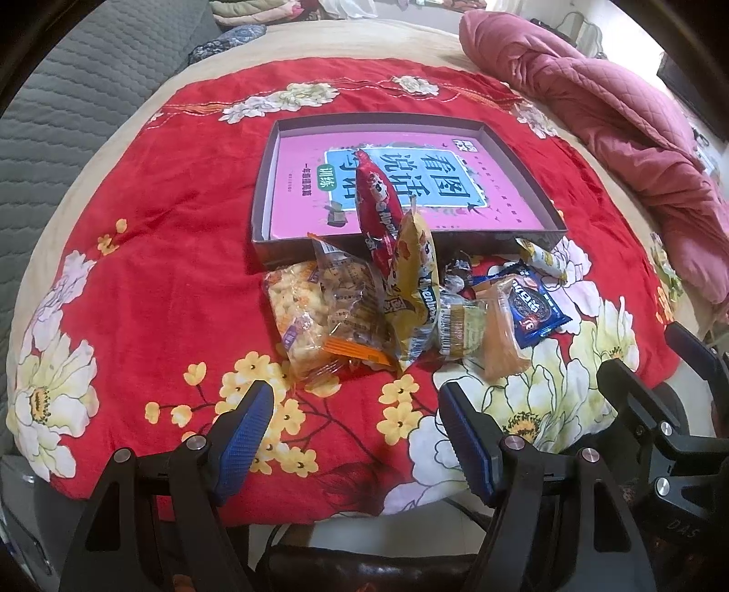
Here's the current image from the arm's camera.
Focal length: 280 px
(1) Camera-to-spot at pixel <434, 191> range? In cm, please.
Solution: 27.6
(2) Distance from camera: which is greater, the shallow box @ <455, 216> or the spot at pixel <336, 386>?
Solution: shallow box @ <455, 216>
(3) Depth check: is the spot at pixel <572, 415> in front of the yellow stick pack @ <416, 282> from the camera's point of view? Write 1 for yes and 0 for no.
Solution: 0
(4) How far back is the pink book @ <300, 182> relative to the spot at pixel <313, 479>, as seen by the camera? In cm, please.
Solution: 12.4
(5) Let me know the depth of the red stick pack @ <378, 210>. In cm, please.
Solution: 16.9
